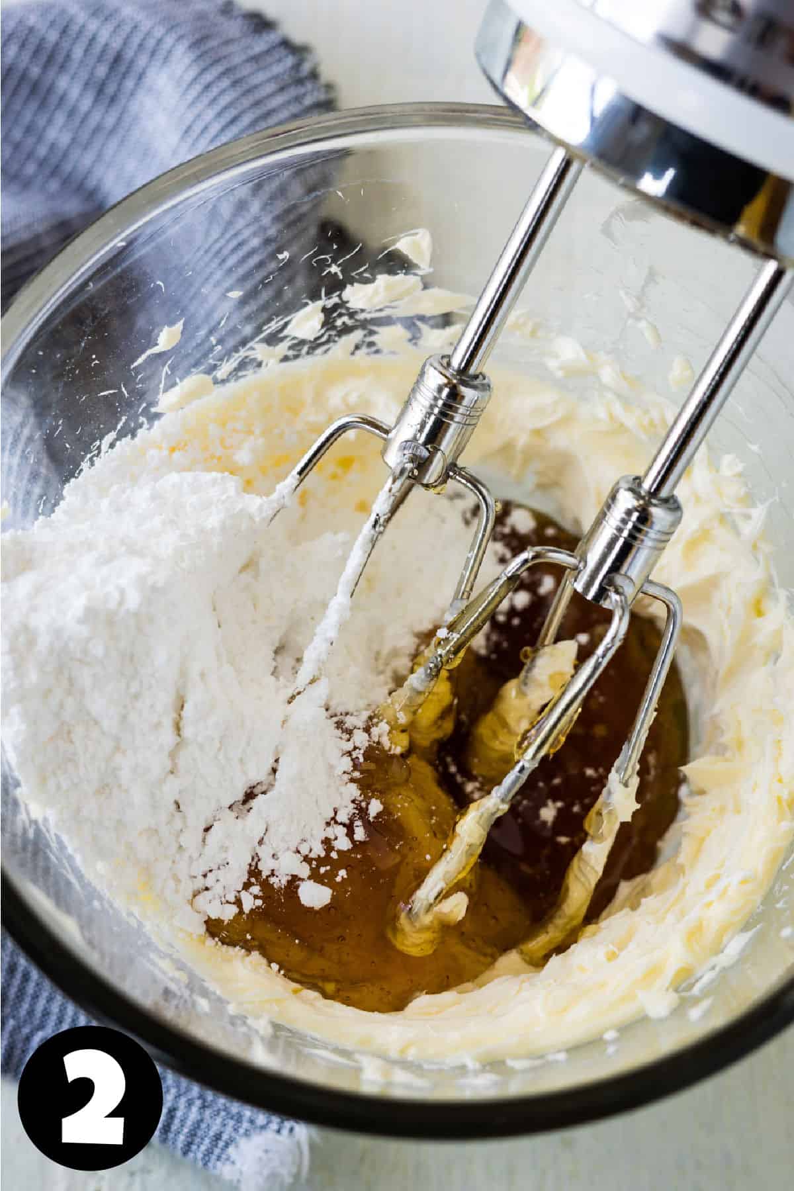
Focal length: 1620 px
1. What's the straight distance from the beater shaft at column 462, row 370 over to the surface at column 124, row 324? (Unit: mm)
approx. 96 mm
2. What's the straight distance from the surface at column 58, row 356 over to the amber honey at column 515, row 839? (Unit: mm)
approx. 166 mm
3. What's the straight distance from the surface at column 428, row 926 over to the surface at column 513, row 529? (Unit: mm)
approx. 116 mm
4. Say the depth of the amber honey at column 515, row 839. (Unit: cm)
approx. 41.7 cm
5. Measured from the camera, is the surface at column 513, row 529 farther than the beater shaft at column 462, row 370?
yes
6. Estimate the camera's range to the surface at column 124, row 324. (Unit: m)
approx. 0.385 m
